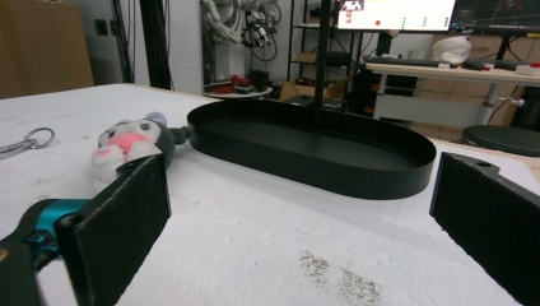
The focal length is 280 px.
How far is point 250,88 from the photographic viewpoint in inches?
122.44

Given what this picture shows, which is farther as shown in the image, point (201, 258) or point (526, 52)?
point (526, 52)

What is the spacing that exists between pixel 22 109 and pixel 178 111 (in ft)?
0.85

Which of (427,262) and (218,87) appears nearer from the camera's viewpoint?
(427,262)

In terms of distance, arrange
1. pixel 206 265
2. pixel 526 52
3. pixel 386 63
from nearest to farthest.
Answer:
pixel 206 265
pixel 386 63
pixel 526 52

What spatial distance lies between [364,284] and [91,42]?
8.843ft

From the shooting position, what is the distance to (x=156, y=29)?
1.34 m

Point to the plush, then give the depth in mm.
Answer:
(130, 147), 202 mm

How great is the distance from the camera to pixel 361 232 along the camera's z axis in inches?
7.96

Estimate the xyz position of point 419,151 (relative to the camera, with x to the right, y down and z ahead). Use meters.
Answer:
(0.169, -0.001, 0.311)

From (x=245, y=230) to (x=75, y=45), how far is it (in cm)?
219.6

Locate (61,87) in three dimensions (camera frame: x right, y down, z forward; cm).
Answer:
(-135.7, -42.3, 178.8)

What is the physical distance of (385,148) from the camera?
344 mm

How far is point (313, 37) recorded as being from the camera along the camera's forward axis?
3.22 metres

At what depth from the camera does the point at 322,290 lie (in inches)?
6.18

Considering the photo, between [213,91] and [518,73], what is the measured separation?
8.396ft

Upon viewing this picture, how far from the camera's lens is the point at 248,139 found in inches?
14.30

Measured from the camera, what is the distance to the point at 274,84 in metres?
3.46
